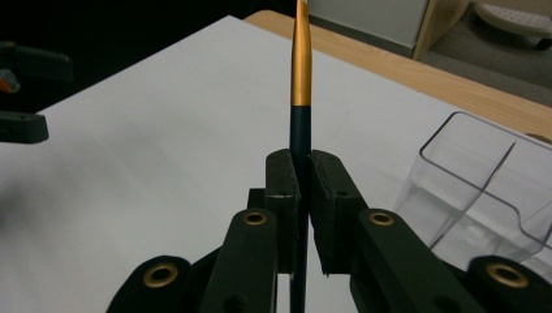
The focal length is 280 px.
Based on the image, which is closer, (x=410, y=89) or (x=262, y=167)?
(x=262, y=167)

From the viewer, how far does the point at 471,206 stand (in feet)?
0.605

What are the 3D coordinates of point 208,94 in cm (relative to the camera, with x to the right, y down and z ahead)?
(-9.8, -9.1, 41.8)

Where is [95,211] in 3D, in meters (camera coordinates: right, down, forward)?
(-0.193, 0.060, 0.302)

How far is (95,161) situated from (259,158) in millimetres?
206

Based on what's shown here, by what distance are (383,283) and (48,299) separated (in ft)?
1.014

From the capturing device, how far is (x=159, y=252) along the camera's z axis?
0.267 meters

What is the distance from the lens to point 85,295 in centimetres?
24.7

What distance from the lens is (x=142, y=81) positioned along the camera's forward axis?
1.487 feet

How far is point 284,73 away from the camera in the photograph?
0.434 metres

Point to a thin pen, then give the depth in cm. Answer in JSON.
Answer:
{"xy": [300, 72], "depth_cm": 9.2}

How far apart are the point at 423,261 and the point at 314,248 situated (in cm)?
21.3

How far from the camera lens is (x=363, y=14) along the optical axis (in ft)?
4.825

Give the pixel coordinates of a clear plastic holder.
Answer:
[481,189]

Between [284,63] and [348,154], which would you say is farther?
[284,63]

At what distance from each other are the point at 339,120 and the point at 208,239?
210 mm

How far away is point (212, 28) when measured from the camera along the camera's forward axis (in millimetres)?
550

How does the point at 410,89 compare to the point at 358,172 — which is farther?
the point at 410,89

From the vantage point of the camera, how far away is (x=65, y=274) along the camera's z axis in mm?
260
